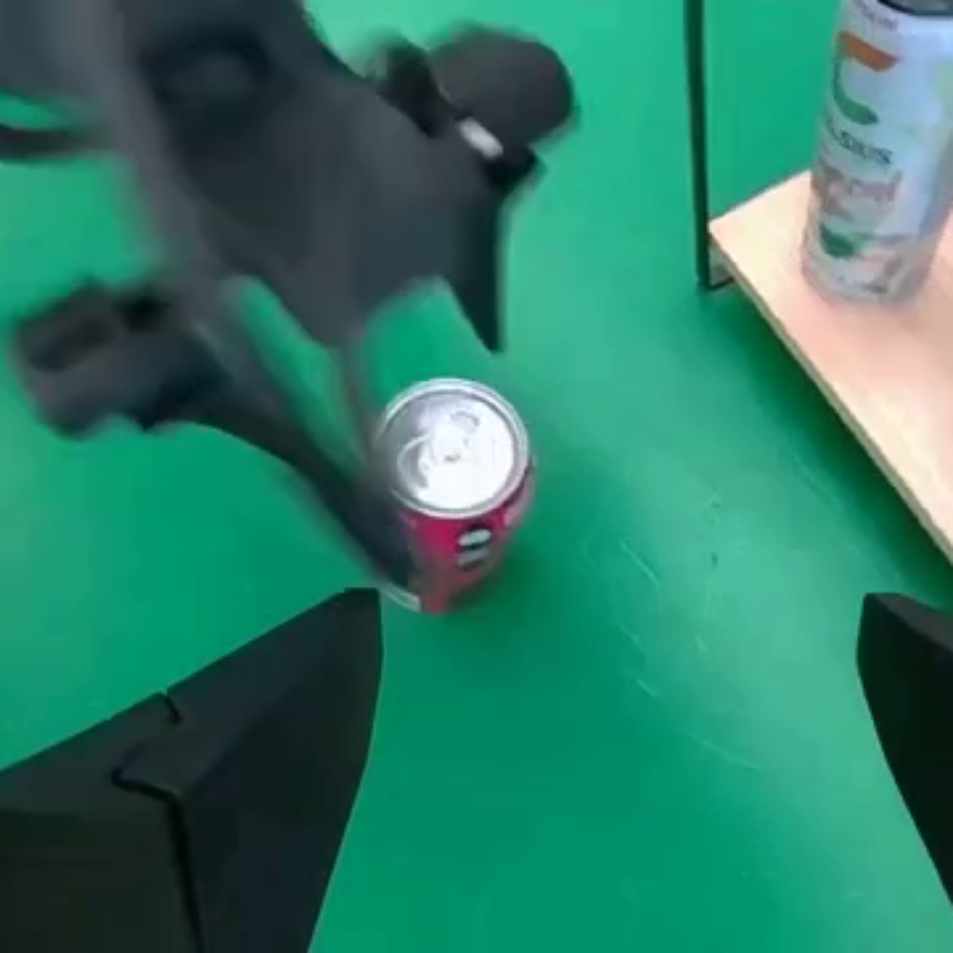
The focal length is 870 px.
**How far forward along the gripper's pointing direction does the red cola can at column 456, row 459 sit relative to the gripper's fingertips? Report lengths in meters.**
approximately 0.202 meters

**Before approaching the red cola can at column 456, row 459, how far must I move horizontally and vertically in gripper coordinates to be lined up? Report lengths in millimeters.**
42 millimeters to the left, 47 millimeters down

